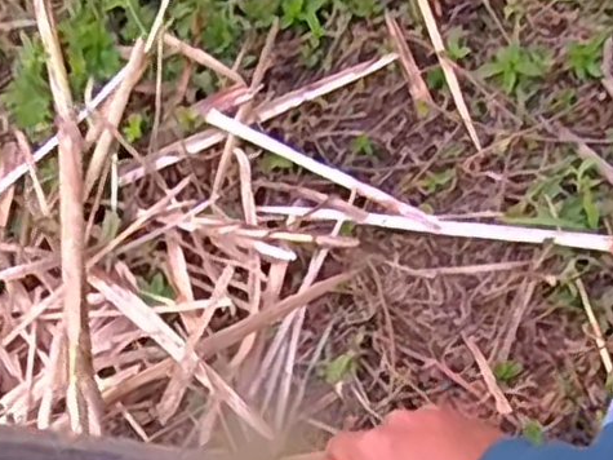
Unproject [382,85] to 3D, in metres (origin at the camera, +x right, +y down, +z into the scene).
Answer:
(0.074, -0.136, 0.829)

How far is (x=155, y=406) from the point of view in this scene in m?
0.634

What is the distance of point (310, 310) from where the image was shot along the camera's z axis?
68.7cm

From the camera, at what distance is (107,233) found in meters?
0.727

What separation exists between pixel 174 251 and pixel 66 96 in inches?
8.04

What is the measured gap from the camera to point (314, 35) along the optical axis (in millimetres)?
856

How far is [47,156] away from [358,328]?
1.026 feet

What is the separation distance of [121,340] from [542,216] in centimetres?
34.5

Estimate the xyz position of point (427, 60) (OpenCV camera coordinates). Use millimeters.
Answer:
(115, -159, 819)

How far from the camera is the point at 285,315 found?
26.10 inches

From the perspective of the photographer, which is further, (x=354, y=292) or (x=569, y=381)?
(x=354, y=292)

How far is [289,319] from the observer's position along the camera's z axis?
26.09 inches

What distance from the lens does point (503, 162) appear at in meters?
0.757

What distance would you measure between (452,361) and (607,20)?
376 millimetres

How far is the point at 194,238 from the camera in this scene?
2.316 feet

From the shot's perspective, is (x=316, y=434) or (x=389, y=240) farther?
(x=389, y=240)

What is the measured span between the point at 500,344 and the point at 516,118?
8.86 inches

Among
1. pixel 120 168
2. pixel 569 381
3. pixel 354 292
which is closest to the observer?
pixel 569 381

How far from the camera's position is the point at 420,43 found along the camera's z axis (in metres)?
0.824

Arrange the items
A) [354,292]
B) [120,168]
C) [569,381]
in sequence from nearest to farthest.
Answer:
[569,381], [354,292], [120,168]

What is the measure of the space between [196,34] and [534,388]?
17.71 inches

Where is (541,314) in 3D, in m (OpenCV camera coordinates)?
(0.186, 0.067, 0.672)

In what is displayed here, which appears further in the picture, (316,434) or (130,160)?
(130,160)
